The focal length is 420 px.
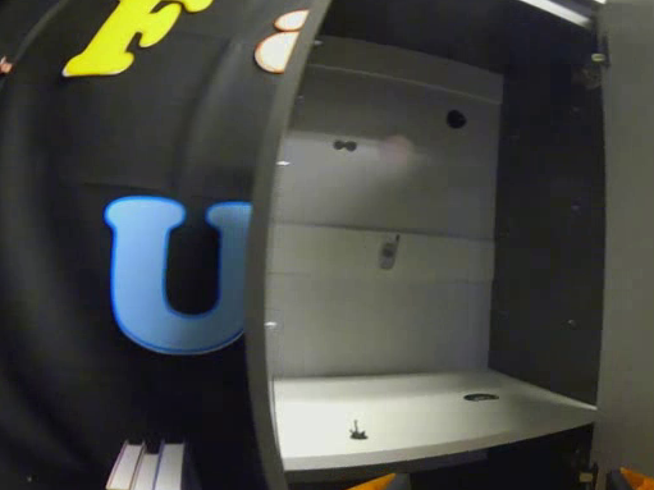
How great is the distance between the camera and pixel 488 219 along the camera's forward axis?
632mm

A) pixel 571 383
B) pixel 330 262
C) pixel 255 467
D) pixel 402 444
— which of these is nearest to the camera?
pixel 402 444

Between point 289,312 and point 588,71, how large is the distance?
0.555m

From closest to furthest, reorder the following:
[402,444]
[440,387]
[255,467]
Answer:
[402,444]
[440,387]
[255,467]

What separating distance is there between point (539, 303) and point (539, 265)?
0.061 m

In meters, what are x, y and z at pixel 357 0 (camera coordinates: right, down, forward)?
(-0.002, -0.381, 0.483)

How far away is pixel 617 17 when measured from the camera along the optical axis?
351 millimetres

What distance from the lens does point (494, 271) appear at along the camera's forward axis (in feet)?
2.036

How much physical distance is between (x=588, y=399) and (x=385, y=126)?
53.5 centimetres

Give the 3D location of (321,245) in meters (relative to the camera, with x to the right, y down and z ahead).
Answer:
(-0.008, 0.000, 0.595)

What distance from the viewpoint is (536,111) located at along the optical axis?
20.99 inches

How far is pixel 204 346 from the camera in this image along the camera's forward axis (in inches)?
27.87

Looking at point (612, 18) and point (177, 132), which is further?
point (177, 132)

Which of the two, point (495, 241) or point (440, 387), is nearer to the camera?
point (440, 387)

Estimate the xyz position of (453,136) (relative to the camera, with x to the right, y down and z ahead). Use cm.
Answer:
(19.6, -20.8, 63.8)

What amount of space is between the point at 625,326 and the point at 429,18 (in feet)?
1.760

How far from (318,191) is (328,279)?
14.5 centimetres

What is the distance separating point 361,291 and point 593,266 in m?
0.327

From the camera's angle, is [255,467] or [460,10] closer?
[460,10]

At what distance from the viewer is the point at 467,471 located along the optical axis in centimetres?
55.2

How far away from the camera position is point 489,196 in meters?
0.636

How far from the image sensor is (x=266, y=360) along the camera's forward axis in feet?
0.932

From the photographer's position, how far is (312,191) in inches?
23.75
